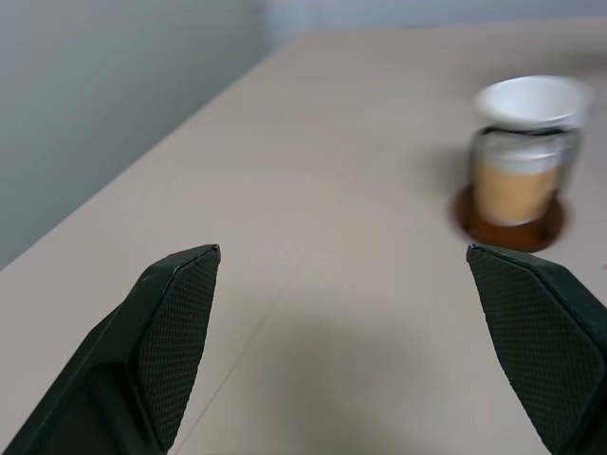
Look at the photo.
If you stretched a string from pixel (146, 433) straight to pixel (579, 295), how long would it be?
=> I get 81 mm.
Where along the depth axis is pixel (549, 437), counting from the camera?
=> The camera is 70 mm from pixel (549, 437).
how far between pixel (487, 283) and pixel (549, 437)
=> The distance is about 35 mm.
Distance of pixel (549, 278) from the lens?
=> Its depth is about 71 mm.
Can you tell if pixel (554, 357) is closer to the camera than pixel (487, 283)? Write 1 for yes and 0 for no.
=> 1
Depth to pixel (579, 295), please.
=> Roughly 67 mm.
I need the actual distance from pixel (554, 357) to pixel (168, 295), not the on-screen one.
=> Around 72 mm, point to point.
